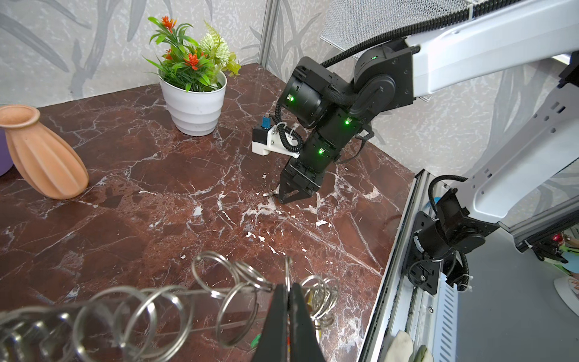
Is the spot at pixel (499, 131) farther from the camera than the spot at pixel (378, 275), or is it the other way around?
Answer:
The spot at pixel (499, 131)
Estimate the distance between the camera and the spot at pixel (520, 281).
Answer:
19 inches
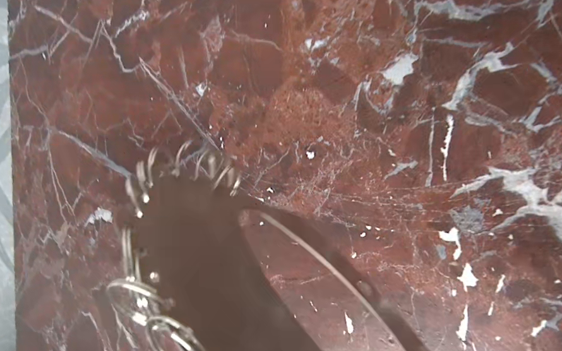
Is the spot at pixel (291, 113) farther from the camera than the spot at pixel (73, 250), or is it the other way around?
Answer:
The spot at pixel (73, 250)
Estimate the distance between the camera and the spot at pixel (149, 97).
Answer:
16 inches
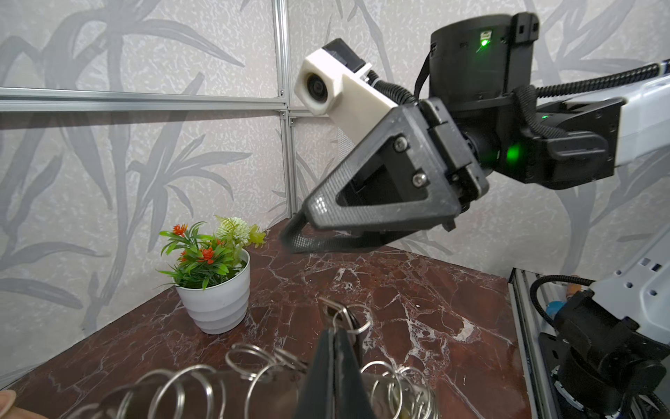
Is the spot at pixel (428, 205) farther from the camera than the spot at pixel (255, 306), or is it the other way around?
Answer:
The spot at pixel (255, 306)
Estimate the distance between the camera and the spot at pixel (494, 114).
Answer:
8 inches
